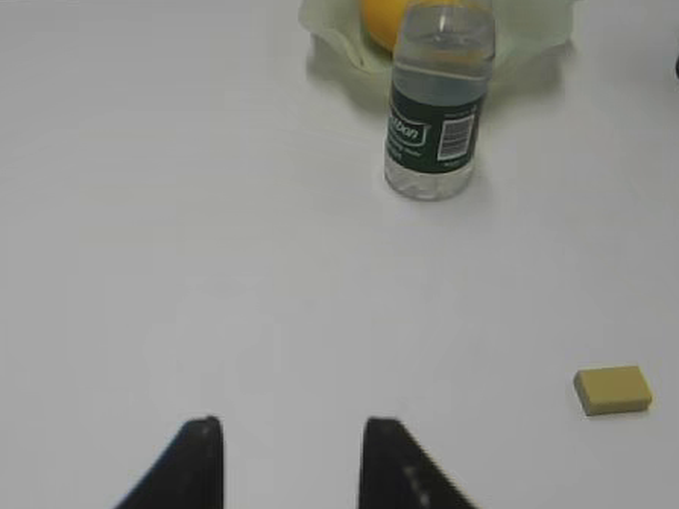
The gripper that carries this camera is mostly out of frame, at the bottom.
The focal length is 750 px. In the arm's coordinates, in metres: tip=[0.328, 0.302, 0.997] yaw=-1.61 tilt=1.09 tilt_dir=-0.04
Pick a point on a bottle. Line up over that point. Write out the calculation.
Bottle: at (444, 55)
Where the gripper would land: below the image
Offset right in the image ≈ 0.092 m
Offset up in the image ≈ 0.320 m
Image right, in the arm's axes = (cos(yaw), sin(yaw)) = (cos(-1.61), sin(-1.61)) = (-0.039, -0.999)
Image up, in the arm's axes = (-sin(yaw), cos(yaw)) = (0.999, -0.039)
Move = offset right * image right + offset up * image up = 0.092 * (-0.039, -0.999) + 0.320 * (0.999, -0.039) = (0.316, -0.104) m
Goal = tip + move = (0.328, 0.302) + (0.316, -0.104) = (0.644, 0.198) m
Length of the move = sqrt(0.316^2 + (-0.104)^2) = 0.333 m
Lined up before moving (within 0.02 m)? 0.333 >= 0.02, so no
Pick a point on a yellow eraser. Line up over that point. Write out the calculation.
Yellow eraser: at (605, 389)
Where the gripper would land: below the image
Offset right in the image ≈ 0.166 m
Offset up in the image ≈ 0.159 m
Image right, in the arm's axes = (cos(yaw), sin(yaw)) = (cos(-1.61), sin(-1.61)) = (-0.039, -0.999)
Image up, in the arm's axes = (-sin(yaw), cos(yaw)) = (0.999, -0.039)
Move = offset right * image right + offset up * image up = 0.166 * (-0.039, -0.999) + 0.159 * (0.999, -0.039) = (0.152, -0.172) m
Goal = tip + move = (0.328, 0.302) + (0.152, -0.172) = (0.480, 0.130) m
Length of the move = sqrt(0.152^2 + (-0.172)^2) = 0.230 m
Lined up before moving (within 0.02 m)? 0.230 >= 0.02, so no
